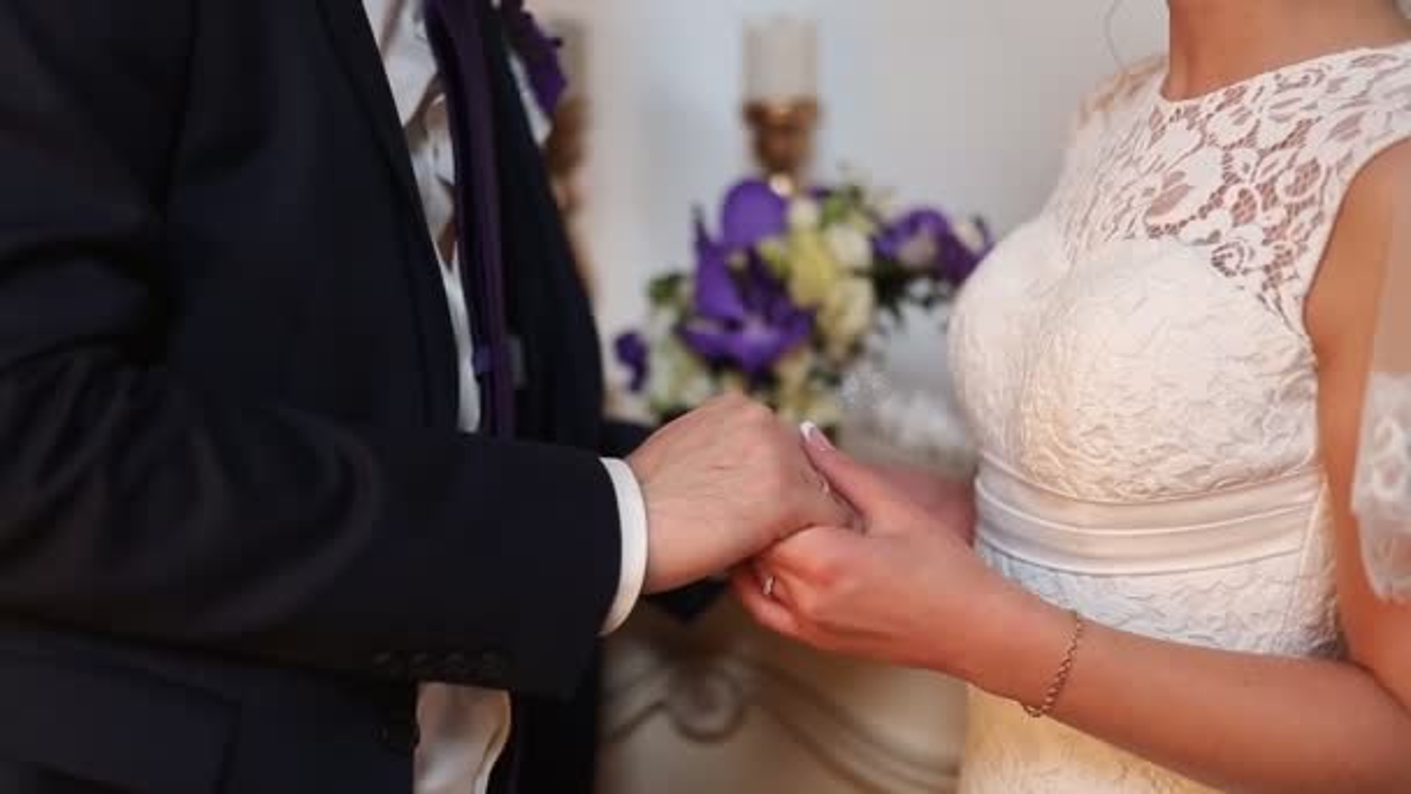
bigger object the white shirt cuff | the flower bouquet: the flower bouquet
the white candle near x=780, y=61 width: 0.2ft
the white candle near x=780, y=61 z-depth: 6.2ft
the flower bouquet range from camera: 5.6ft
